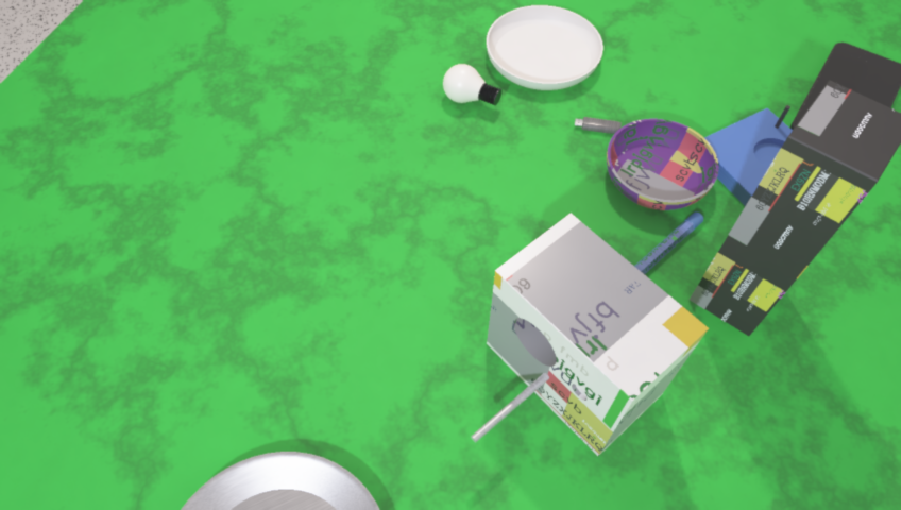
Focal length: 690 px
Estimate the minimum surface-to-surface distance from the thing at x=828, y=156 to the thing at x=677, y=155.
4.2 centimeters
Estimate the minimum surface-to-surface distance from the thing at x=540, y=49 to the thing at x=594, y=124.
3.7 centimeters
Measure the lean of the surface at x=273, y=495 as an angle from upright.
90 degrees
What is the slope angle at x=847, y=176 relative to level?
90 degrees
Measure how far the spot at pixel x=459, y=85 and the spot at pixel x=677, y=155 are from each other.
20.6 centimeters
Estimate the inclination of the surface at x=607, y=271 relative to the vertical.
90 degrees
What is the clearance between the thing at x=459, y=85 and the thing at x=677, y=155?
11.1 centimeters
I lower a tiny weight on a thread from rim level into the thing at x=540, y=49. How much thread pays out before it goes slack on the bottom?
1.5 centimeters
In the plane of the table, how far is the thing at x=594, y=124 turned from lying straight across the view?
10 degrees
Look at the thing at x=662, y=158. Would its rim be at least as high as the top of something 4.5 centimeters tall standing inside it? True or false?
false
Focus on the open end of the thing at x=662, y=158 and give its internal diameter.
8.9 centimeters
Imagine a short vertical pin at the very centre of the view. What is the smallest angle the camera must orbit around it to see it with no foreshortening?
57 degrees
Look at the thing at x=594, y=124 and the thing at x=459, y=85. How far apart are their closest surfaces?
7.2 centimeters
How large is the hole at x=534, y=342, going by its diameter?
3.9 centimeters
